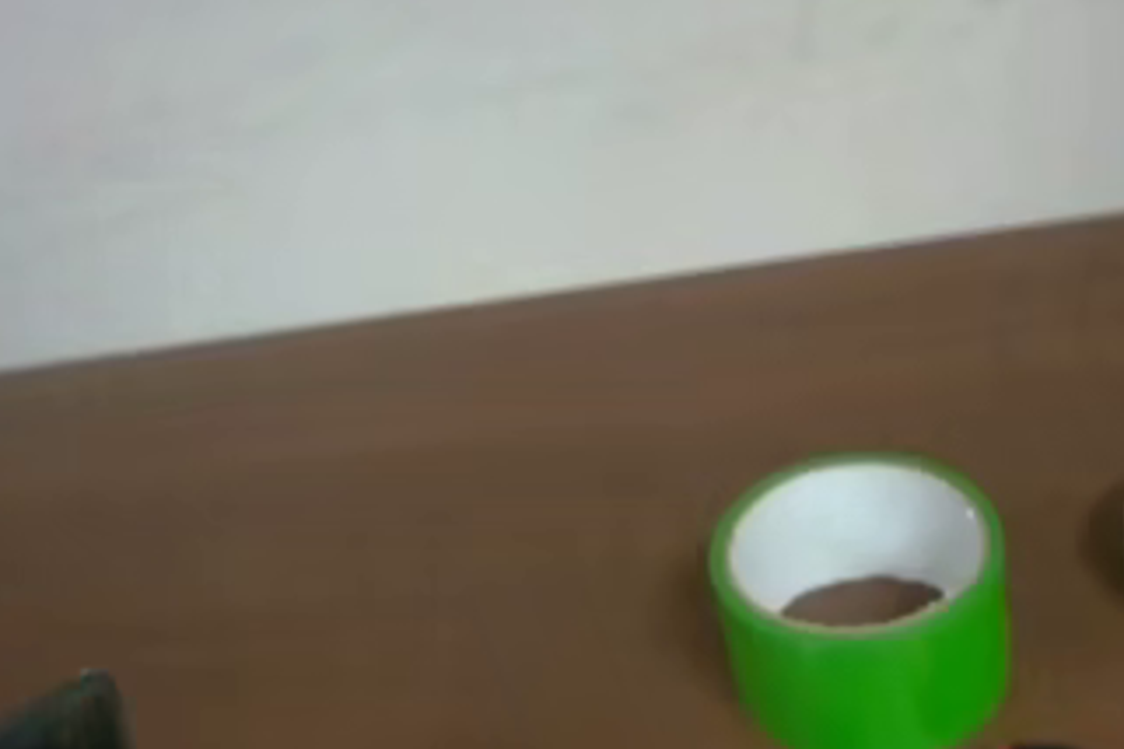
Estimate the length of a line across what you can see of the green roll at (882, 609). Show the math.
True size ≈ 8.3 cm
Endpoints: (719, 609), (1006, 609)
Size in pixels = 1006 − 719 = 287 px
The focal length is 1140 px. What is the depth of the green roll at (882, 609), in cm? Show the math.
Distance = focal length × true size ÷ size in pixels = 1140 × 8.3 ÷ 287 = 33.0 cm
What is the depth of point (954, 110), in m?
0.598
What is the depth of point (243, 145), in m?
0.633
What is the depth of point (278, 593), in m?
0.460
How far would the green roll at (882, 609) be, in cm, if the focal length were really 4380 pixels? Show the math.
Distance = focal length × true size ÷ size in pixels = 4380 × 8.3 ÷ 287 = 126.7 cm
